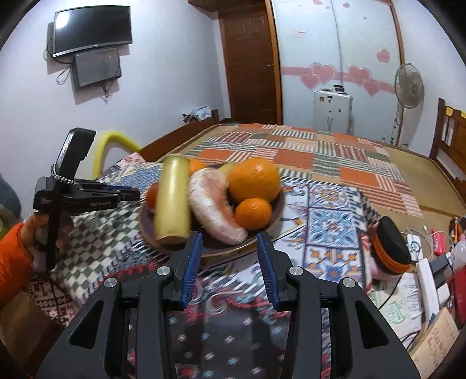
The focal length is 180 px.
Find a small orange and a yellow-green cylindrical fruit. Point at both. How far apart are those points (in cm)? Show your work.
Small orange: at (253, 213), depth ≈ 17.3 cm
Yellow-green cylindrical fruit: at (172, 220), depth ≈ 16.3 cm
Difference across the image ≈ 7.7 cm
Depth difference = 17.3 - 16.3 = 1.0 cm
Straight-line distance = √(difference across the image² + depth difference²) = √(7.7² + 1.0²) = 7.8 cm
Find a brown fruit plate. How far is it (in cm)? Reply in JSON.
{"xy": [214, 247], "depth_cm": 17.4}
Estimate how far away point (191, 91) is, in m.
1.958
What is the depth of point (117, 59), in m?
0.906
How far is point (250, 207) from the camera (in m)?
0.176
